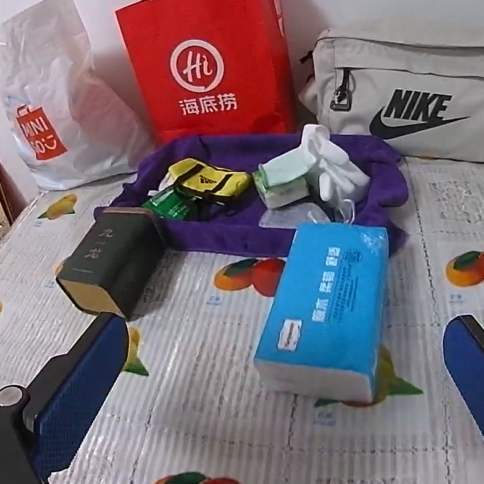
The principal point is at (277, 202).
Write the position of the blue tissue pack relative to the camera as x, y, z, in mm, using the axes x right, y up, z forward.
(23, -100, 262)

